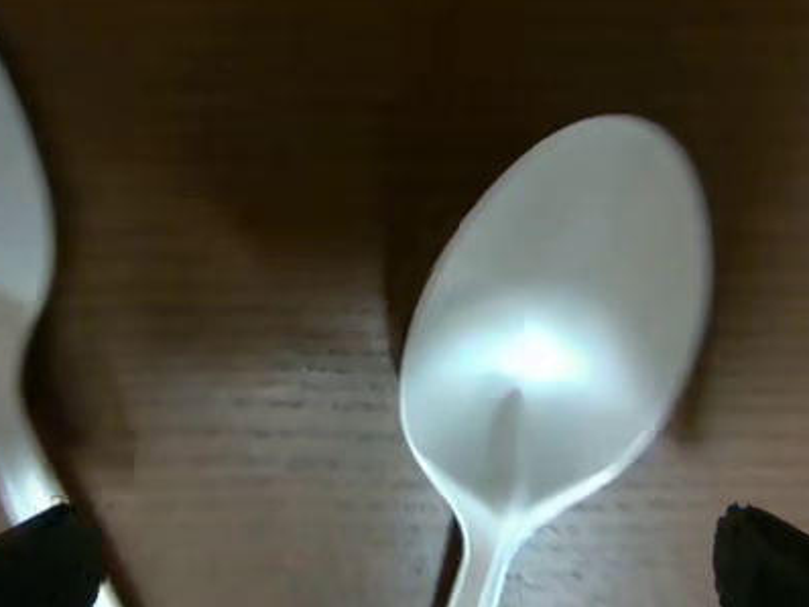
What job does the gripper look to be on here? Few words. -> Probably picking up plastic cutlery
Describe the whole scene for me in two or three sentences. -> A close, slightly blurry view looks down at a dark brown surface with fine horizontal lines. A shiny white spoon lies right of centre with its handle running off the bottom edge, and another white utensil is cut off by the left edge. Dark gripper tips show in the lower left and lower right corners.
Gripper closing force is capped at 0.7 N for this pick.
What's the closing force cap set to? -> The closing force is capped at 0.7 N.
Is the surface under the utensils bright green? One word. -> No
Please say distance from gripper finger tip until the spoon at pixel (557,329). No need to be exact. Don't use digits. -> Four centimetres
